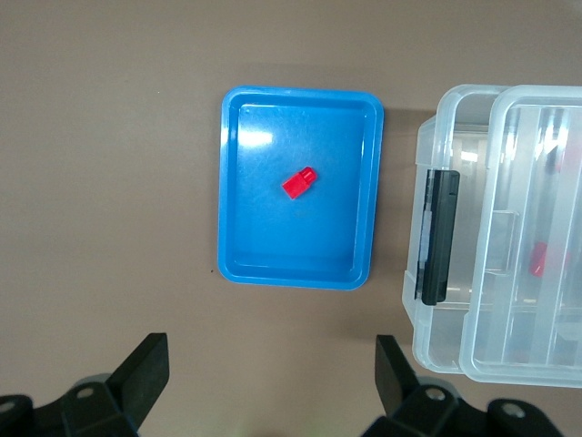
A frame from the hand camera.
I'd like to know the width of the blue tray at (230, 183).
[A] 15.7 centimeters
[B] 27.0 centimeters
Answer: B
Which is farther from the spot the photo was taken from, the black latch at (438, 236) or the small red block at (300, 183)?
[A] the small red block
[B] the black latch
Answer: A
